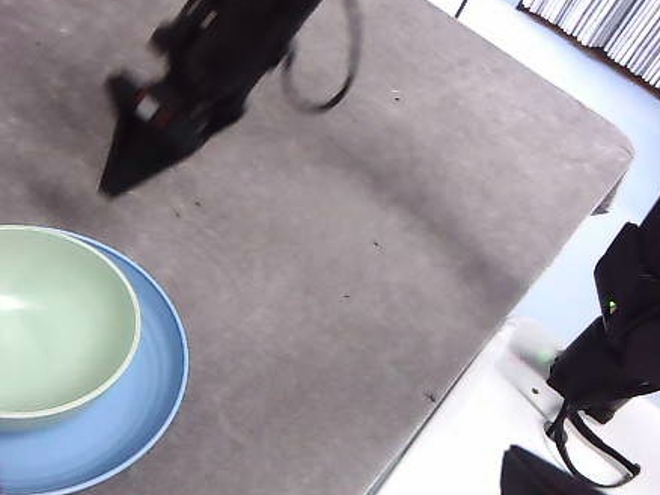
Question: How far must I translate sideways so my jaws align with the bowl at (8, 320) in cm? Digits only. Count right as positive.
Answer: -16.0

Question: Does the plate at (142, 409) sit on the left-hand side of the gripper in this picture? Answer yes or no.
Answer: Yes.

Question: How far must you still advance to be level with the plate at (142, 409) in cm? Digits only.
Answer: 27.9

Question: Along the gripper's pointing direction, how far is the fingertip plane from the bowl at (8, 320) in cm? Digits only.
Answer: 30.9

